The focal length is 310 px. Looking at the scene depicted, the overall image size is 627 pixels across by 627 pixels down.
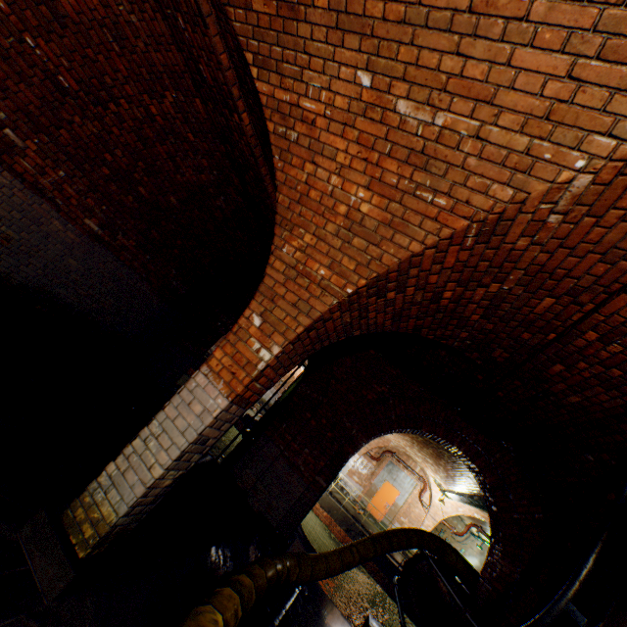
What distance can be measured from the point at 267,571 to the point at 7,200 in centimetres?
666

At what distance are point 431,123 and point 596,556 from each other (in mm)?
3898

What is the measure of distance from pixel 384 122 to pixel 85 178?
532cm

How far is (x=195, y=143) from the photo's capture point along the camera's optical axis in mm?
5184

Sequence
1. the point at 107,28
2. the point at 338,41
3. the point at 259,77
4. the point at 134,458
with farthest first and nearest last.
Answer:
the point at 107,28 → the point at 259,77 → the point at 134,458 → the point at 338,41

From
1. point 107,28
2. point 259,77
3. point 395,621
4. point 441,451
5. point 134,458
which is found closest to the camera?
point 134,458

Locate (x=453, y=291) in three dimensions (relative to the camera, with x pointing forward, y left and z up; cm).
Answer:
(301, -134, 21)

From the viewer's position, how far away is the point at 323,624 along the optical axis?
236 inches

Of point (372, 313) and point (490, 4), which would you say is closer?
point (490, 4)

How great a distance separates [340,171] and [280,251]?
36.0 inches

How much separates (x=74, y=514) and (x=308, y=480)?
4836 mm

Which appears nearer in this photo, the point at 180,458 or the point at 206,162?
the point at 180,458

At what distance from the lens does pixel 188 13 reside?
3166mm

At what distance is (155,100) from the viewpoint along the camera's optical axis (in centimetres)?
462

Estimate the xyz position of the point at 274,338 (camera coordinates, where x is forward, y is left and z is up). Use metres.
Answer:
(2.90, 0.36, -0.23)

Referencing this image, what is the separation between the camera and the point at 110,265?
6.46 meters

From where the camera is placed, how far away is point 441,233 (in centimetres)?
233

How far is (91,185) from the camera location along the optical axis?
5.39m

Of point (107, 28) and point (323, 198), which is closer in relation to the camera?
point (323, 198)

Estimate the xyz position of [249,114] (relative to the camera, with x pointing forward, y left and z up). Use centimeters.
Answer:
(394, 81, 250)

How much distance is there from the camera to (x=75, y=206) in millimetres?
5418

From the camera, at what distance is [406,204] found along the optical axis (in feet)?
7.98

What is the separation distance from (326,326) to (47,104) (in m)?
5.10
